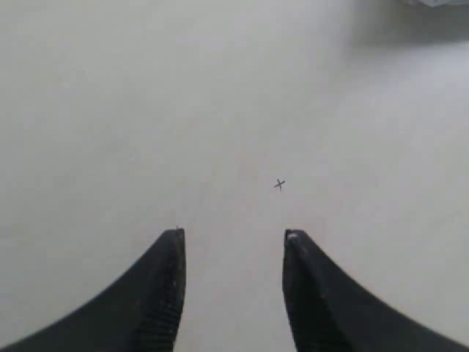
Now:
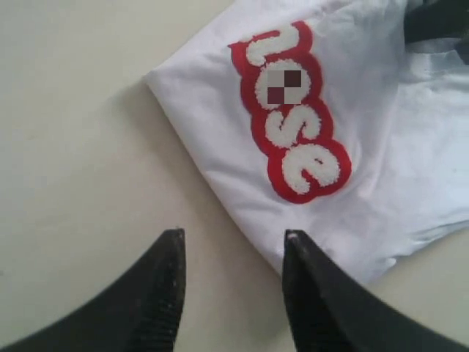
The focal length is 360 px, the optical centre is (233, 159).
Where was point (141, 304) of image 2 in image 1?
on the gripper
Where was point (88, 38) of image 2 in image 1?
[37, 23]
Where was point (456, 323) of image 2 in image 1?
[459, 313]
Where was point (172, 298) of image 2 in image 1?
on the gripper
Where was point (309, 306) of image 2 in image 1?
on the gripper
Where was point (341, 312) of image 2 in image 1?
on the gripper
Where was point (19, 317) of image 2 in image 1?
out of view
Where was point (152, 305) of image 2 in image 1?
on the gripper
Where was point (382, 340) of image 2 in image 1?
on the gripper
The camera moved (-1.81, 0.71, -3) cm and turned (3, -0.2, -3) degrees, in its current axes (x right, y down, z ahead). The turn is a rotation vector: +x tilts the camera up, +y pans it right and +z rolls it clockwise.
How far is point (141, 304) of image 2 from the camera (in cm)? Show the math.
Match in image 1: it moves with the camera, so can't triangulate
Depth ≈ 7.4 cm
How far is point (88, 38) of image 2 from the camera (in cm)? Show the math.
Match in image 1: (37, 23)
Lens distortion: small
Corrected for the turn = (37, 23) rotated by (-3, 0.2, 3) degrees = (49, 35)
Disparity in x = 49 − 88 = -39 px
Pixels from centre = 49 − 233 = -184 px
Depth = (focal length × move right − pixels from centre × move ahead) ÷ disparity = (360 × (-1.81) − (-184) × (-3)) ÷ (-39) = (-651.6 − 552) ÷ (-39) = -1203.6 ÷ (-39) = 30.9 cm
